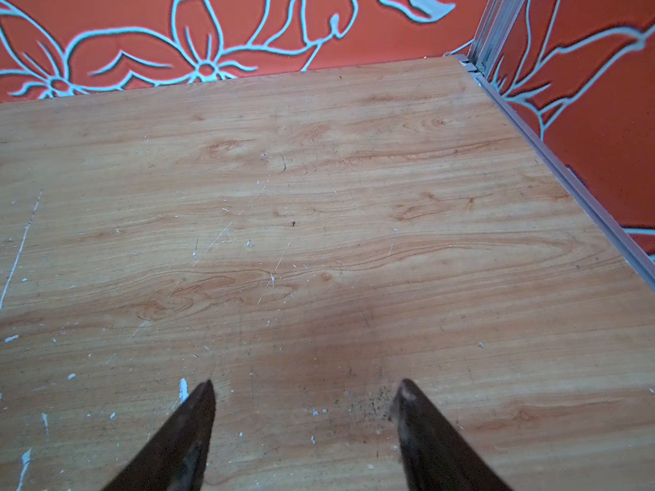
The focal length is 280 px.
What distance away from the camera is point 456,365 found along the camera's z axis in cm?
21.0

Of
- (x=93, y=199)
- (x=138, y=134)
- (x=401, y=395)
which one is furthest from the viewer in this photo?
(x=138, y=134)

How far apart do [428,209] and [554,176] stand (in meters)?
0.148

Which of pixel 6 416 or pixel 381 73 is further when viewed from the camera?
pixel 381 73

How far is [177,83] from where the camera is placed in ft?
1.414

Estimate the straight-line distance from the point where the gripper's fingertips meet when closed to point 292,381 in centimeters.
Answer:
11.3

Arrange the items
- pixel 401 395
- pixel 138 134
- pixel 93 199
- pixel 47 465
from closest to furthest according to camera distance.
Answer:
pixel 401 395 < pixel 47 465 < pixel 93 199 < pixel 138 134

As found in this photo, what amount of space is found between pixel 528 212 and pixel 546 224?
0.018 meters

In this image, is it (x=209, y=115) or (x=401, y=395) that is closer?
(x=401, y=395)

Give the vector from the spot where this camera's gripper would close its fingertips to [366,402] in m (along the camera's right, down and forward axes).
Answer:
(0.035, 0.053, 0.099)

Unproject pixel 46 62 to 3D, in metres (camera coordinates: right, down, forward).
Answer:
(-0.425, -0.259, 0.372)

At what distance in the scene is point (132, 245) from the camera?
0.252 meters

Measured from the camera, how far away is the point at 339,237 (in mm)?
264

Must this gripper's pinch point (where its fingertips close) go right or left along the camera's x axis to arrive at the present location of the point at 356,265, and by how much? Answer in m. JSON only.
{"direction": "right", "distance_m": 0.033}

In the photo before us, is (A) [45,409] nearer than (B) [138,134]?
Yes

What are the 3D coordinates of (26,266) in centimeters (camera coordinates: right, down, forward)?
(-28.4, 1.9, 23.6)

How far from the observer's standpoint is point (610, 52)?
326 mm

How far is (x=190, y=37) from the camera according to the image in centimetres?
38.8

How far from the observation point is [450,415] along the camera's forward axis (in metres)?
0.193

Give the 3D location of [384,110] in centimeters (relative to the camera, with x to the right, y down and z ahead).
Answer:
(7.4, -17.0, 37.1)

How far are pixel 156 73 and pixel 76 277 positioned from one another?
1.128 feet

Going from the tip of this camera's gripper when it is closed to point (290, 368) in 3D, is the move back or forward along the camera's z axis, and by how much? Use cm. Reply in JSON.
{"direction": "forward", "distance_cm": 10.8}

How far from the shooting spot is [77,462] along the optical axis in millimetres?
168

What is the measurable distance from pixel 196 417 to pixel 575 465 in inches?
9.02

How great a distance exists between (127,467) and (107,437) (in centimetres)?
17.2

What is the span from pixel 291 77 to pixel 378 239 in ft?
0.976

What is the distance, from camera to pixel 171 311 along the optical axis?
0.221 metres
